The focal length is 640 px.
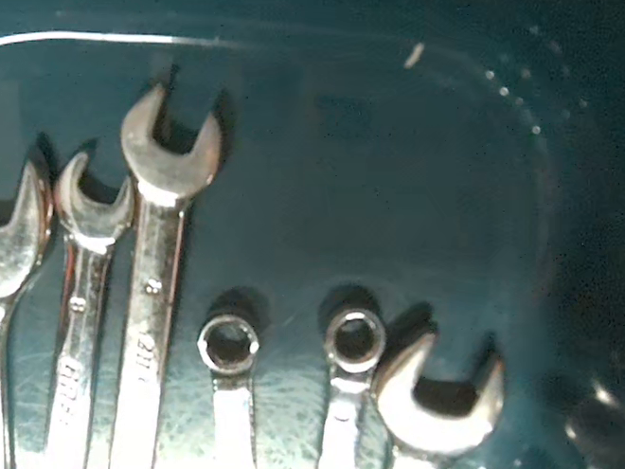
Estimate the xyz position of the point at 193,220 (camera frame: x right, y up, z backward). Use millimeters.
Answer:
(-25, 2, -132)

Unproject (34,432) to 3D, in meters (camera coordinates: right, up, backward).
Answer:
(-0.066, -0.043, -0.137)

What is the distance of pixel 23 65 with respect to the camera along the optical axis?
0.125 m

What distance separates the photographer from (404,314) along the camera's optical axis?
0.138 m

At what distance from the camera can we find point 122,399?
13.8 cm

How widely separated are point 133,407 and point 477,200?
0.273 feet

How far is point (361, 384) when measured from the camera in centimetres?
13.8

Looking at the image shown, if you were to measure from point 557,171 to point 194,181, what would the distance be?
0.068 metres

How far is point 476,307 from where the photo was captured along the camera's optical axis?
137 mm

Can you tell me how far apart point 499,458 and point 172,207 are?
8.5 centimetres

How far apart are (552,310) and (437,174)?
0.107 ft

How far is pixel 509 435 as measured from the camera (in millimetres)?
137

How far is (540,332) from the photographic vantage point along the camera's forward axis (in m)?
0.132

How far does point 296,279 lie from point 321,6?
0.048 m

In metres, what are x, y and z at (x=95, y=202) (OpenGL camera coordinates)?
(-0.046, 0.006, -0.131)

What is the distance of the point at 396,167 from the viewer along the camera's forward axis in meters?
0.133

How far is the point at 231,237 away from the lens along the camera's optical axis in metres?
0.134
